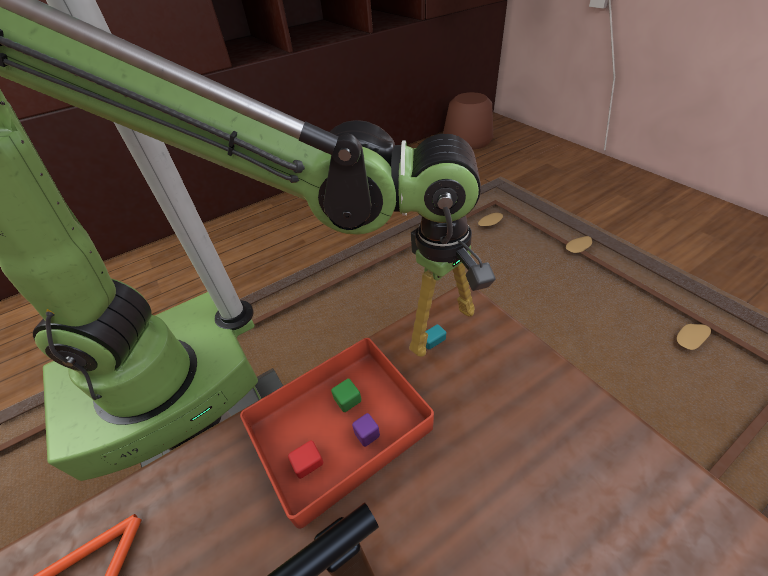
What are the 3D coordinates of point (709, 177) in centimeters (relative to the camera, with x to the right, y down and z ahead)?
(196.1, -66.6, 235.4)

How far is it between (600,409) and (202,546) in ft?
2.171

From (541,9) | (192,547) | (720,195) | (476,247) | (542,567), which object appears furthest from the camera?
(541,9)

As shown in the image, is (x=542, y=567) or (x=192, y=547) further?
(x=192, y=547)

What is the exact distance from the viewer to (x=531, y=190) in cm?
256.3

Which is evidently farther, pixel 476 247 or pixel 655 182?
pixel 655 182

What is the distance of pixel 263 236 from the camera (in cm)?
241.1

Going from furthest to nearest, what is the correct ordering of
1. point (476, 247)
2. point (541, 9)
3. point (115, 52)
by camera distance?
point (541, 9) > point (476, 247) > point (115, 52)

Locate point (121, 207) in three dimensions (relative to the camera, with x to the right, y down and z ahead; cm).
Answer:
(-150.1, -46.0, 223.4)

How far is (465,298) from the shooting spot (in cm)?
60.3

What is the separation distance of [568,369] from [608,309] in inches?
49.66

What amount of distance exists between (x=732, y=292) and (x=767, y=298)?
0.441ft

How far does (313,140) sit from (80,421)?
78.2 centimetres

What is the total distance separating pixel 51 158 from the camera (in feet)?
6.350

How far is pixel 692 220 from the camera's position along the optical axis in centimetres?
222.9

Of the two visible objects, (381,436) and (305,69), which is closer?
(381,436)

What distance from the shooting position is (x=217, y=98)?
31.1 centimetres

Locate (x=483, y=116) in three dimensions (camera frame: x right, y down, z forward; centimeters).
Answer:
(73.1, -126.0, 287.1)

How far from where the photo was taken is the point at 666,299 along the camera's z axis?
1.770m

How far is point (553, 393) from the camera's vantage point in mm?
694

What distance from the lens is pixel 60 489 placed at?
1.385 metres

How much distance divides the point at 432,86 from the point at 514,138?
30.07 inches

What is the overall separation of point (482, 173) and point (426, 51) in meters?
0.956
